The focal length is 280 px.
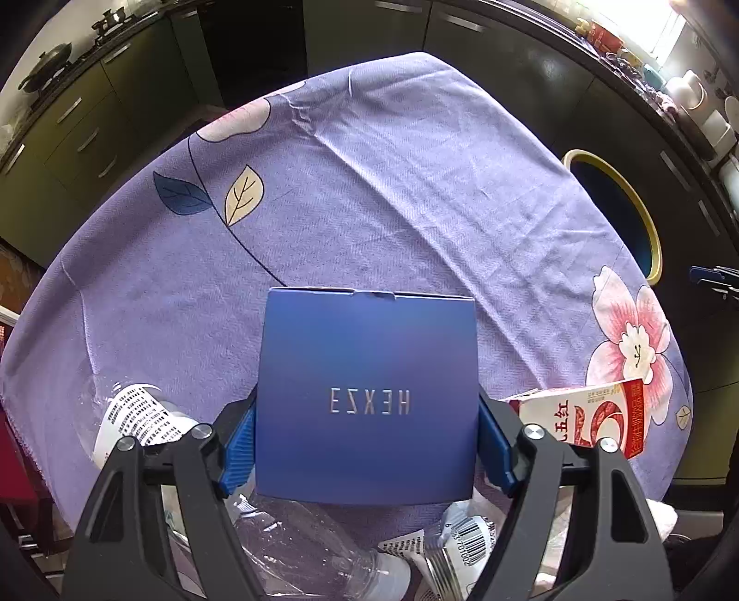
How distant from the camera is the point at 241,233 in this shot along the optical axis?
16.6 cm

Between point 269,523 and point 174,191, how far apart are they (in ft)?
0.747

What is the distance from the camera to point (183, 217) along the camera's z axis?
0.552ft

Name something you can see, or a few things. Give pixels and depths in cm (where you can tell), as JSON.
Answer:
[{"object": "red-and-white carton", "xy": [596, 416], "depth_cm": 10.6}, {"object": "barcode", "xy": [466, 540]}, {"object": "crushed clear plastic bottle", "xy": [305, 550]}, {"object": "printed white label", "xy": [139, 416], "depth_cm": 8.2}, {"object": "lilac floral tablecloth", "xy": [392, 184], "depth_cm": 18.3}, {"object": "blue box", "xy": [366, 397], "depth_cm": 8.7}]

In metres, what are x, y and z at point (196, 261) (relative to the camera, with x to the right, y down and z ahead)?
(-0.110, -0.026, 0.158)

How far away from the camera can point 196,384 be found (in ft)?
0.444

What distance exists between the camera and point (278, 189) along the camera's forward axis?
17.8 centimetres

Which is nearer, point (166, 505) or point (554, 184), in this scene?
point (166, 505)

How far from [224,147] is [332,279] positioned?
0.137 meters

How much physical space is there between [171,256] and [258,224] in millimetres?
67

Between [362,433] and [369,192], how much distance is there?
0.150 metres

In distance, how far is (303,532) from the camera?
0.113 meters

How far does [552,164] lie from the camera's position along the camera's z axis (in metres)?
0.209

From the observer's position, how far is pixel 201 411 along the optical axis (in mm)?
131

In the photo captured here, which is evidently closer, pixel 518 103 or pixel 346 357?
pixel 346 357

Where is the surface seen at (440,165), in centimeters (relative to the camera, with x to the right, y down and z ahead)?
(5.6, -10.3, 19.2)

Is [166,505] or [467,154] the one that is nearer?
[166,505]

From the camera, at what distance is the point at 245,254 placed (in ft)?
0.531
